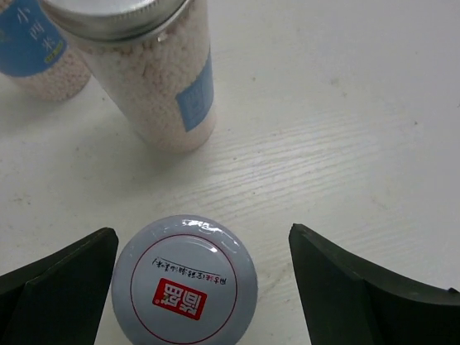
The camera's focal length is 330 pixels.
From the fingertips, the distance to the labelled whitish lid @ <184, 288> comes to 2.7 cm.
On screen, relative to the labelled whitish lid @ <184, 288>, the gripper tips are higher.
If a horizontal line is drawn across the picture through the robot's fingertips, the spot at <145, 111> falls above it.
